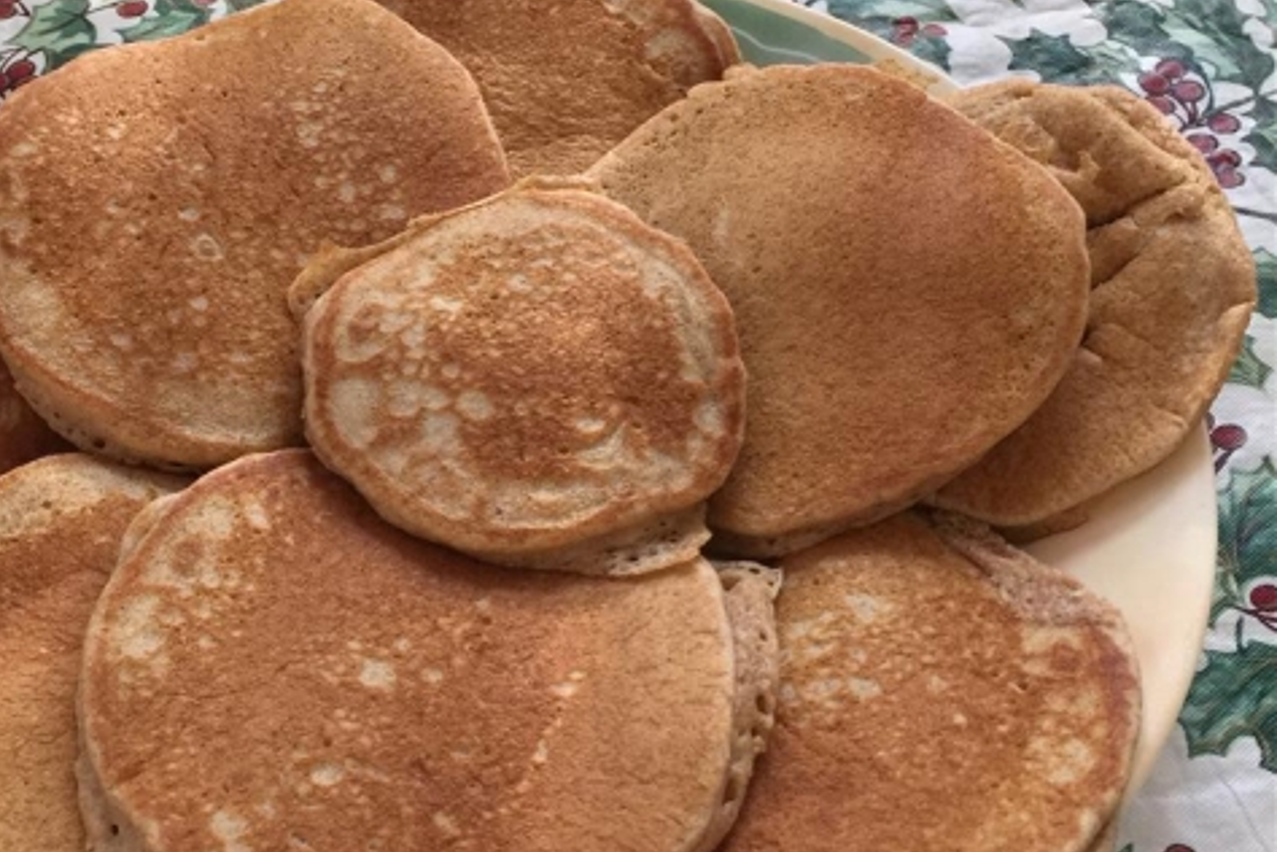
[request] What's the distance between the pancake at pixel (400, 753) and the surface at (685, 41)? Measure in centimeters. Round it.
[reply] About 20 cm.
[request] If you measured from the camera, would the surface at (685, 41) or the pancake at pixel (400, 753) be closer?
[reply] The pancake at pixel (400, 753).
[request] How far does the surface at (200, 141) lie from the point of view of this shot? Measure in centimeters. Round it.
[reply] About 57 cm.
[request] In this image, is the surface at (809, 769) over 120 cm away from the camera?
[reply] No.
[request] Estimate the distance from the camera to the surface at (534, 734). Measure in centimeters. Round it.
[reply] About 49 cm.
[request] Find the real distance, not the image one, between the surface at (534, 734) and the surface at (809, 769). Measure in centimeters. Round it.
[reply] About 6 cm.
